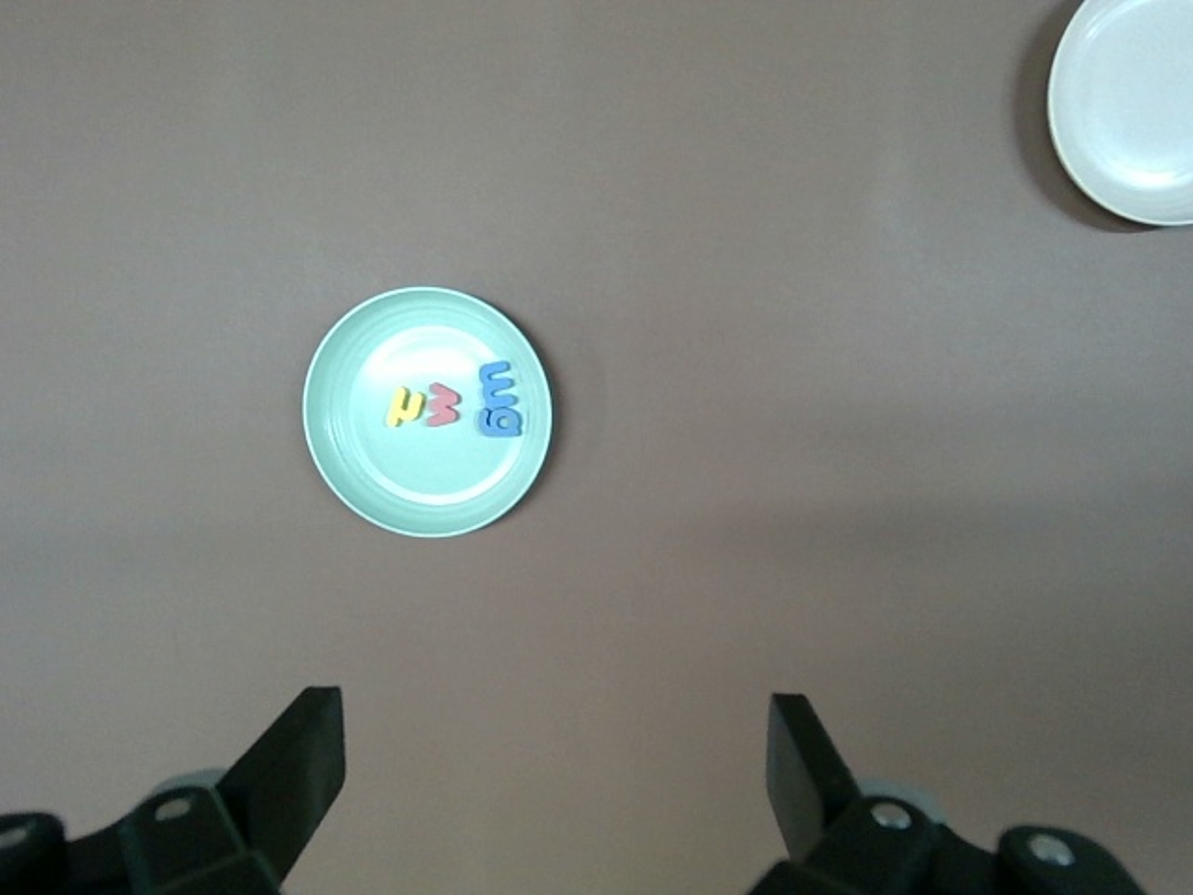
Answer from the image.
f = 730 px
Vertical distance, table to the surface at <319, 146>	0.0 cm.
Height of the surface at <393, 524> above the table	2.3 cm.
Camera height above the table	59.5 cm.
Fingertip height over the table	44.1 cm.
